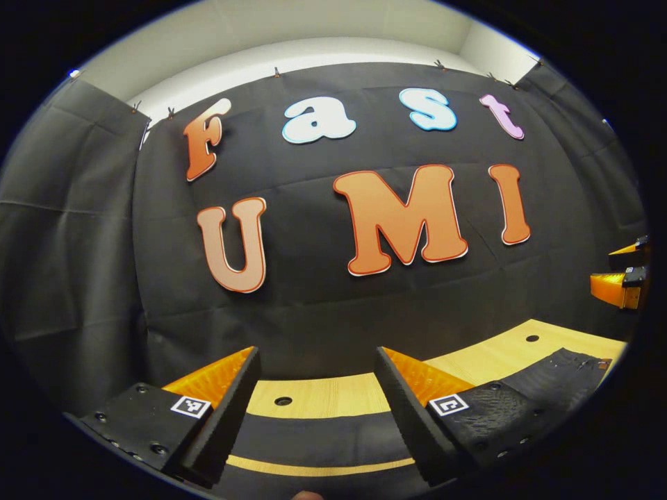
Operator: The point at (231, 107) — depth? [mm]
Robot: About 678 mm
Operator: Which is farther from the spot the photo was taken from, the point at (192, 317) or the point at (290, 407)?
Robot: The point at (192, 317)
Operator: At what distance from the camera does the point at (212, 121) appear? [mm]
Robot: About 666 mm
